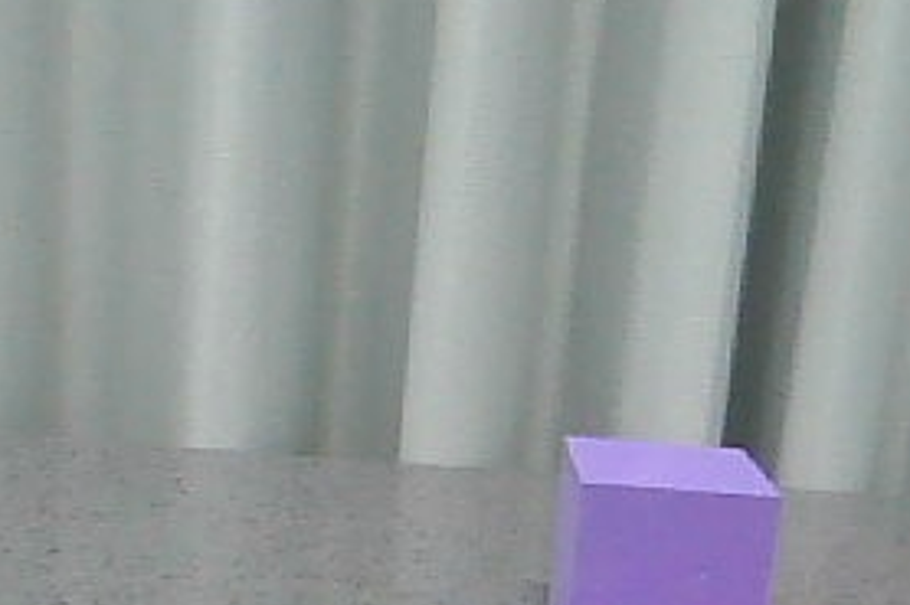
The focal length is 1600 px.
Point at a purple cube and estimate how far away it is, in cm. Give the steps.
Pixel: (669, 528)
Edge pixels: (558, 551), (770, 569)
Span in the image = √((770 - 558)² + (569 - 551)²) = 213 px
Physical span ≈ 6.4 cm
Distance from the camera = focal length · physical span / span in the image = 1600 · 6.4 / 213 = 48.1 cm
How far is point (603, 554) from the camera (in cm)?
47.9
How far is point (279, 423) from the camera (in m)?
0.737
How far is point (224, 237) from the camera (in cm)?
69.6
